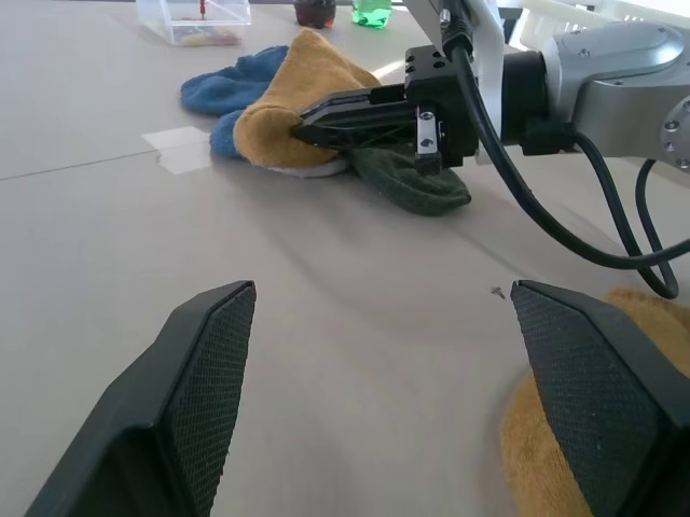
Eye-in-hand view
the blue sock at (x=221, y=89) observed depth: 336 mm
viewer distance to the spot at (x=652, y=26): 192 mm
distance camera to the spot at (x=128, y=241): 206 mm
which farther the spot at (x=364, y=17) vs the spot at (x=169, y=212): the spot at (x=364, y=17)
